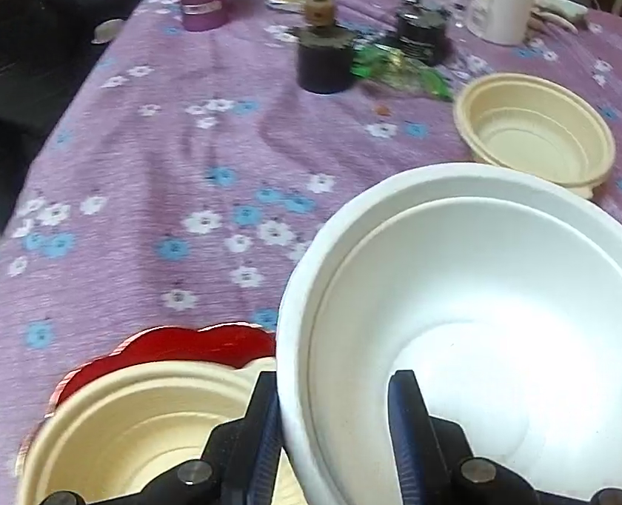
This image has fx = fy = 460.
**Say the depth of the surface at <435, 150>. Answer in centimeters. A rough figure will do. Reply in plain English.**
The surface at <435, 150> has a depth from the camera of 39 centimeters.

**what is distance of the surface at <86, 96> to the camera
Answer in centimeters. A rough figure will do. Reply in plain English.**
Measured from the camera, the surface at <86, 96> is 43 centimeters away.

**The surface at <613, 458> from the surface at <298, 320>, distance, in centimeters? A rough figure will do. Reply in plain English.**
A string stretched from the surface at <613, 458> to the surface at <298, 320> would measure 13 centimeters.

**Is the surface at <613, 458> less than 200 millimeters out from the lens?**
Yep.

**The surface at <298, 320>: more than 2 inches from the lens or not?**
Yep.

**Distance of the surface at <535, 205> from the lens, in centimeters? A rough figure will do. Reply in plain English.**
The surface at <535, 205> appears at a camera distance of 16 centimeters.

